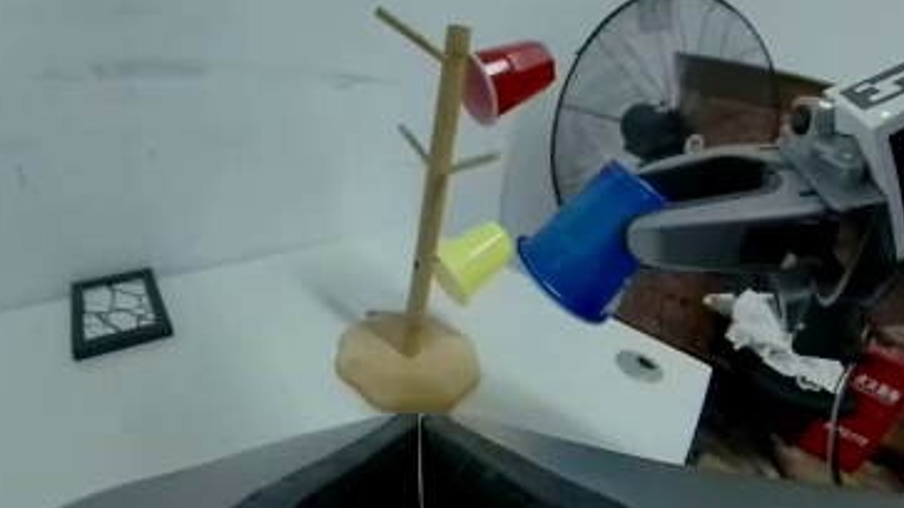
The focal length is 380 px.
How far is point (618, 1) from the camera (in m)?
1.14
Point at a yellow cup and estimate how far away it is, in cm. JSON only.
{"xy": [469, 257], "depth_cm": 37.7}
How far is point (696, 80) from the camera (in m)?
0.93
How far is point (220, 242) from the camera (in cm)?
53.7
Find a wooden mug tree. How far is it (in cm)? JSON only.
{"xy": [409, 359], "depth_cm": 40.0}
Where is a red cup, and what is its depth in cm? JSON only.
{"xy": [504, 75], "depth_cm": 30.1}
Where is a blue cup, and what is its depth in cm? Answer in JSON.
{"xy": [581, 257], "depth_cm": 19.0}
